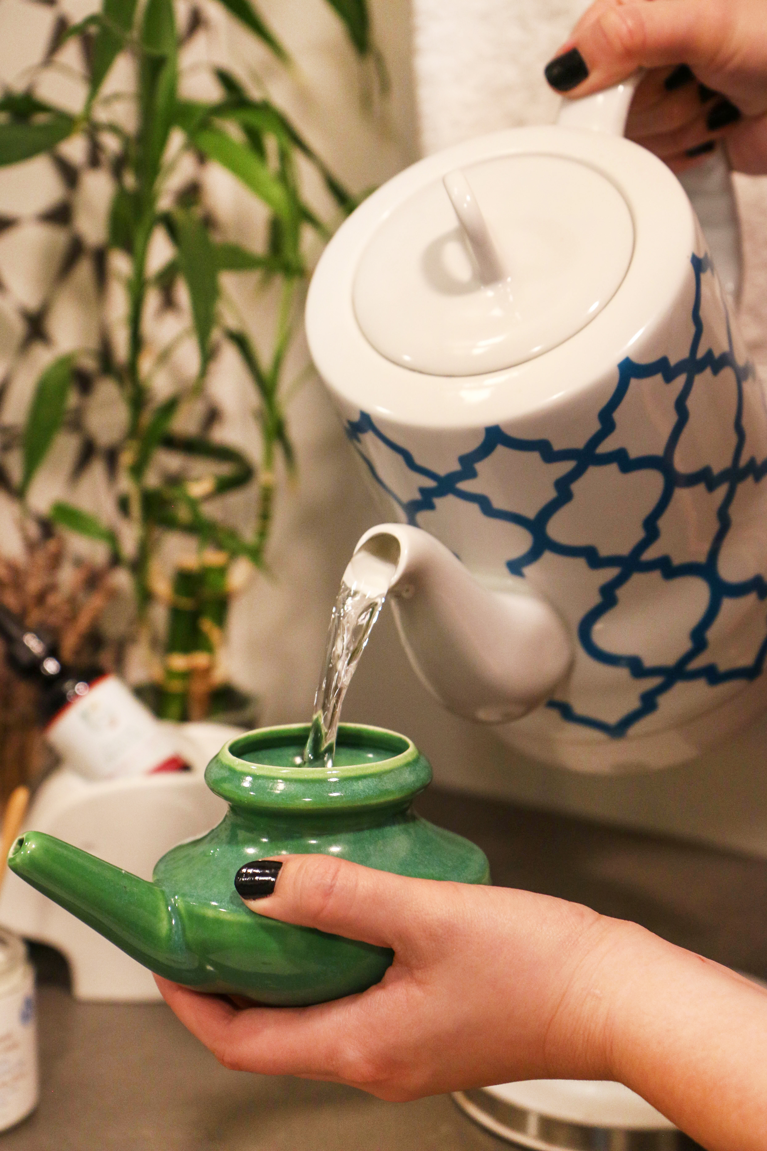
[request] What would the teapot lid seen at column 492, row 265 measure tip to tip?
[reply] 9.7 cm
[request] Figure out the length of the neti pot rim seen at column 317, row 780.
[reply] 6.6 cm
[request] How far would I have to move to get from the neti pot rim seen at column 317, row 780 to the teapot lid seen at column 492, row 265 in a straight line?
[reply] 17.6 cm
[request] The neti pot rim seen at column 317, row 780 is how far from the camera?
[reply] 40.2 cm
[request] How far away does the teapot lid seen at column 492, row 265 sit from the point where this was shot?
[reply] 45.3 cm
